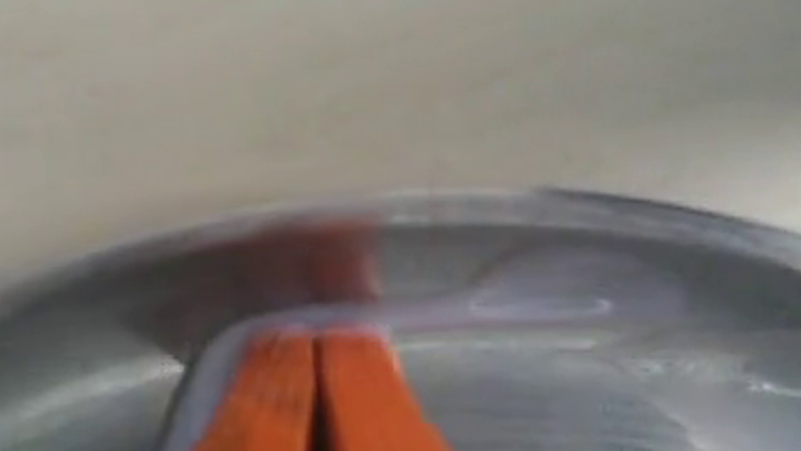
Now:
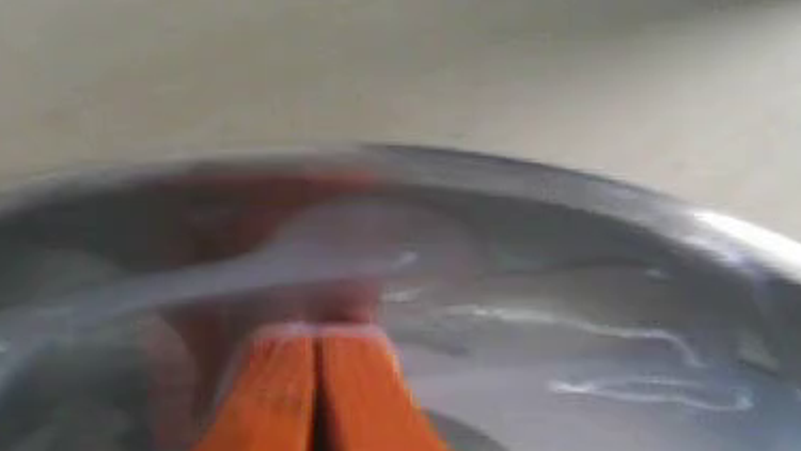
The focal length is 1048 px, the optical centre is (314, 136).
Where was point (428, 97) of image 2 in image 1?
[634, 148]
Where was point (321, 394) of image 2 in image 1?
on the gripper
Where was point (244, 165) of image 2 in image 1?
[463, 206]
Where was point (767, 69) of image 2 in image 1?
out of view
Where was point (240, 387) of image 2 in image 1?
on the gripper
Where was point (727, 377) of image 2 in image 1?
out of view
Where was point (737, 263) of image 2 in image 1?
out of view
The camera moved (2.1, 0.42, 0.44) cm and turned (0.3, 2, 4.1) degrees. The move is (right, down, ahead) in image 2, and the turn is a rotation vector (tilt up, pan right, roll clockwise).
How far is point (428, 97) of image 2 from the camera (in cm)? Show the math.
Same point in image 1: (634, 148)
Lens distortion: small
Corrected for the turn = (634, 148) rotated by (-0.3, -2, -4.1) degrees = (595, 132)
Parallax in x = 595 - 428 = 167 px
Pixels from centre = 595 - 314 = 281 px
Depth = (focal length * move right - pixels from centre * move ahead) / parallax = (1048 * 2.1 - 281 * 0.44) / 167 = (2200.8 - 123.64) / 167 = 2077.16 / 167 = 12.4 cm
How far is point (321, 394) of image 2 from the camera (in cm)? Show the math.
Same point in image 1: it moves with the camera, so can't triangulate
Depth by eye: about 10.1 cm
